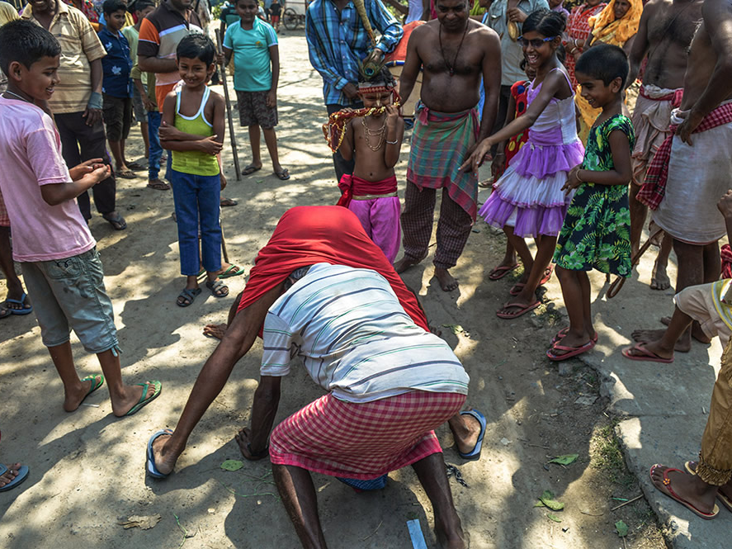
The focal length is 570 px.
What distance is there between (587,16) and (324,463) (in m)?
6.08

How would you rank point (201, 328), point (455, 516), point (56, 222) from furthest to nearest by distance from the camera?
point (201, 328) → point (56, 222) → point (455, 516)

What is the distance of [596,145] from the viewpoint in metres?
3.18

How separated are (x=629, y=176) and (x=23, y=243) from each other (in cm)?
312

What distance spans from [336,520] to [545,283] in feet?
8.29

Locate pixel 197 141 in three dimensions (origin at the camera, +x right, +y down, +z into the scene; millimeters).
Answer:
(-1157, -913, 3901)

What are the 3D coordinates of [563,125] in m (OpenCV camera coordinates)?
(1.31, -0.99, 3.80)

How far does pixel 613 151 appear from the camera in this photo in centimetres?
307

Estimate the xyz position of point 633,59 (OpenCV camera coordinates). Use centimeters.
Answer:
(202, -163, 432)

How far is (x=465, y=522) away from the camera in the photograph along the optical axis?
8.38 ft

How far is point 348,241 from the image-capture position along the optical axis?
254cm

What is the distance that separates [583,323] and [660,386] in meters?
0.54

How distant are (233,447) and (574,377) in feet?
6.59

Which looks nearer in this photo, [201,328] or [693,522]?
[693,522]

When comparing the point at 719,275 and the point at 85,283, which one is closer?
the point at 85,283

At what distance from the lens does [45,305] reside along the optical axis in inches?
115

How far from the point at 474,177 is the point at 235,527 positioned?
285 centimetres

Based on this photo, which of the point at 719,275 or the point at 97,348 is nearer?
the point at 97,348

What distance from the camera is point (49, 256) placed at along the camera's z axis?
2744mm

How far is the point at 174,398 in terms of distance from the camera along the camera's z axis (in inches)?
128

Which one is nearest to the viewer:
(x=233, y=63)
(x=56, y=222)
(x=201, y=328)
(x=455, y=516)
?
(x=455, y=516)

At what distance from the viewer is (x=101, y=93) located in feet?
15.6

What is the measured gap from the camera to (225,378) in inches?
105
